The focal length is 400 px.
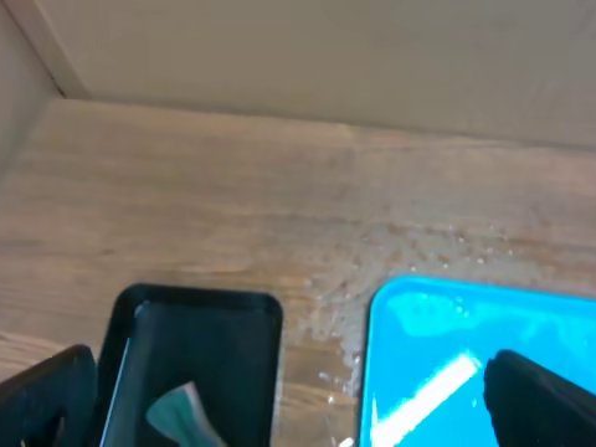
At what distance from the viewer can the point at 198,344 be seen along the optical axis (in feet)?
1.48

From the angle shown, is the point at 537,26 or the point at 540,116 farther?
the point at 540,116

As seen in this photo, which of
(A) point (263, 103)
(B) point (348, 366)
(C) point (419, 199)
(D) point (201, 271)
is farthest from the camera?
(A) point (263, 103)

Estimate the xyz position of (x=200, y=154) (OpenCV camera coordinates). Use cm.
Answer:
(-14.1, -10.0, 58.2)

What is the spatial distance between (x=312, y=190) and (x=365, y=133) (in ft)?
0.42

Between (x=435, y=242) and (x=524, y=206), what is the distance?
13.5cm

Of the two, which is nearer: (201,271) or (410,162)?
(201,271)

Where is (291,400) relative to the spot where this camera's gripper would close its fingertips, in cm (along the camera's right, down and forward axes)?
(-0.5, 15.3, 32.9)

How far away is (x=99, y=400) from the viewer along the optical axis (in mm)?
409

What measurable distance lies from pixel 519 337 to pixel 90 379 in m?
0.47

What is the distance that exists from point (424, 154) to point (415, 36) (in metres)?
0.16

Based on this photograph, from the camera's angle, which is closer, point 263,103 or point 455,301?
point 455,301

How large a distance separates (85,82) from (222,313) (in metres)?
0.45

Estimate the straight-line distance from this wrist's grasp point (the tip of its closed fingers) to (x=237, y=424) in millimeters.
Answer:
366

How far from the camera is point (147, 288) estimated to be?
1.507 ft

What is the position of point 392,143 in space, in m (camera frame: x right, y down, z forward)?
(0.137, -0.116, 0.586)

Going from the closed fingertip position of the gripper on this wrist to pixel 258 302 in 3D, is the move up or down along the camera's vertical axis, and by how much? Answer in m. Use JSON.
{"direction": "down", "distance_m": 0.055}

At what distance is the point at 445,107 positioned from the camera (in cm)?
56.1

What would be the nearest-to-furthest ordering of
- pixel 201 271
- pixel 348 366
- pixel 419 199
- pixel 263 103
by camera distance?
pixel 348 366 → pixel 201 271 → pixel 419 199 → pixel 263 103

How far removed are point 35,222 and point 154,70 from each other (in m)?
0.27

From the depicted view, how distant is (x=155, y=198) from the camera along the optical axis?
0.55 metres

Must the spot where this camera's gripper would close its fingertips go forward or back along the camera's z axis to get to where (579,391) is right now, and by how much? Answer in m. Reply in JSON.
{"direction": "back", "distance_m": 0.025}

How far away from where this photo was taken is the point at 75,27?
55.1cm

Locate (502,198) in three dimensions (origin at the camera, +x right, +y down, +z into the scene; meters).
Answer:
(0.272, -0.034, 0.538)

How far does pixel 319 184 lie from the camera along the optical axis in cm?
55.5

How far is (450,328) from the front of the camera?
0.45 m

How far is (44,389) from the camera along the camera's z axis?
7.6cm
